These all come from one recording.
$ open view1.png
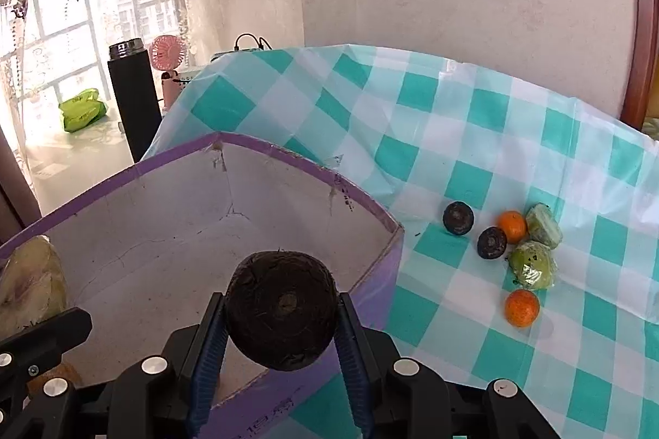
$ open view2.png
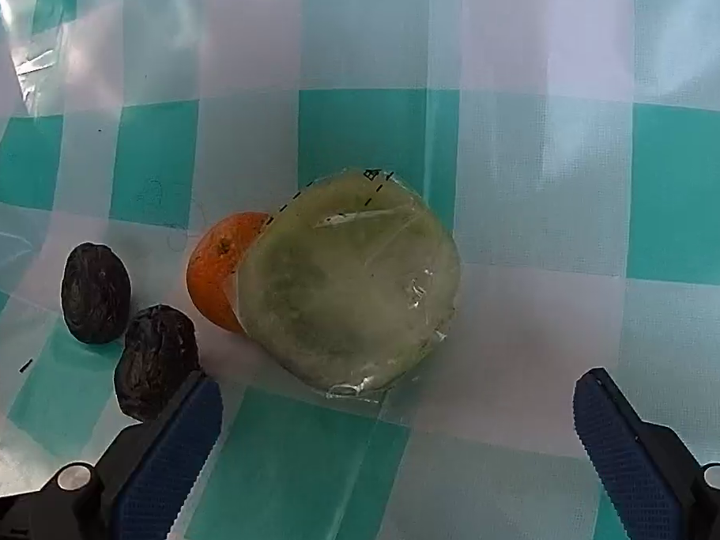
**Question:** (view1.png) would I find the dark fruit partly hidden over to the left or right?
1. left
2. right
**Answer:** 2

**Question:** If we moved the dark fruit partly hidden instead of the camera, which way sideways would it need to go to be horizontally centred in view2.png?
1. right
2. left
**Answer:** 1

